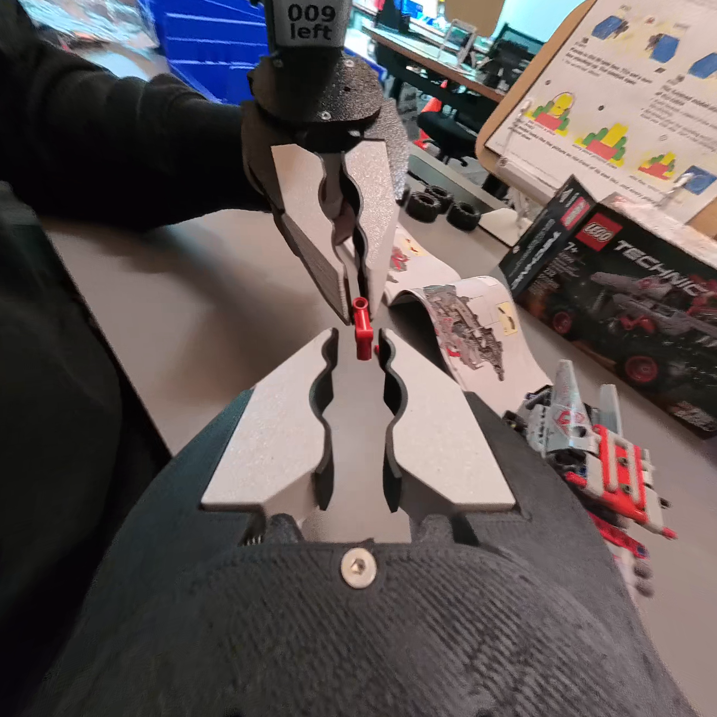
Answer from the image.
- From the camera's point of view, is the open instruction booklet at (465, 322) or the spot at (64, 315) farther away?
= open instruction booklet at (465, 322)
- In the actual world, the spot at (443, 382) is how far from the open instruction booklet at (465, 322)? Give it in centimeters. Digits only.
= 23.1
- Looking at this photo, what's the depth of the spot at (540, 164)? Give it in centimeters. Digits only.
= 44.1
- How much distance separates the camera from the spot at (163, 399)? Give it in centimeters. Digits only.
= 21.0
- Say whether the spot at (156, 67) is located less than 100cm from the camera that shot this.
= Yes.
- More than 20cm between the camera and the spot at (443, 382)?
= No.
